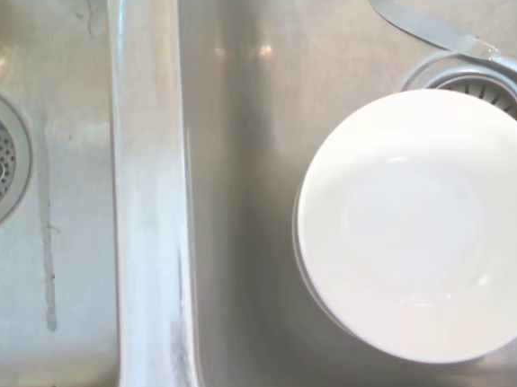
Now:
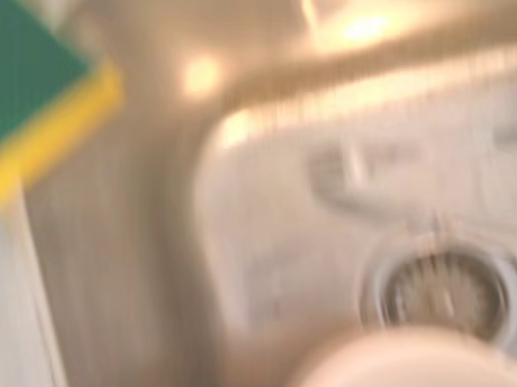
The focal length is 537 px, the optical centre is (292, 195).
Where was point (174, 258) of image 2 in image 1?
[235, 54]
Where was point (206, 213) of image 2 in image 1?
[270, 20]
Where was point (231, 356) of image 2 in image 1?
[270, 151]
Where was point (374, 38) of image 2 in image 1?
out of view
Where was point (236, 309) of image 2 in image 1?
[282, 111]
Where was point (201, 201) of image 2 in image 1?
[268, 9]
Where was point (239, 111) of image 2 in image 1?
out of view
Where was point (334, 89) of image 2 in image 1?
out of view
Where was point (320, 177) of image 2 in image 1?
[380, 7]
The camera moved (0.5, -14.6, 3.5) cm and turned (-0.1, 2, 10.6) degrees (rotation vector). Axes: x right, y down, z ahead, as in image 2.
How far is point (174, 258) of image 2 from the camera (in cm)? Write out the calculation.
Same point in image 1: (235, 54)
Lens distortion: small
Corrected for the turn = (235, 54) rotated by (0.1, -2, -10.6) degrees = (191, 67)
Disparity in y = 67 - 258 = -191 px
Pixels from centre = 67 - 195 = -128 px
Depth = (focal length * move down - pixels from centre * move ahead) / disparity = (537 * (-14.6) - (-128) * 3.5) / (-191) = (-7840.2 - (-448)) / (-191) = -7392.2 / (-191) = 38.7 cm
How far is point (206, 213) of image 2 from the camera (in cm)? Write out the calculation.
Same point in image 1: (270, 20)
Lens distortion: small
Corrected for the turn = (270, 20) rotated by (0.1, -2, -10.6) degrees = (219, 27)
Disparity in y = 27 - 213 = -186 px
Pixels from centre = 27 - 195 = -168 px
Depth = (focal length * move down - pixels from centre * move ahead) / disparity = (537 * (-14.6) - (-168) * 3.5) / (-186) = (-7840.2 - (-588)) / (-186) = -7252.2 / (-186) = 39.0 cm
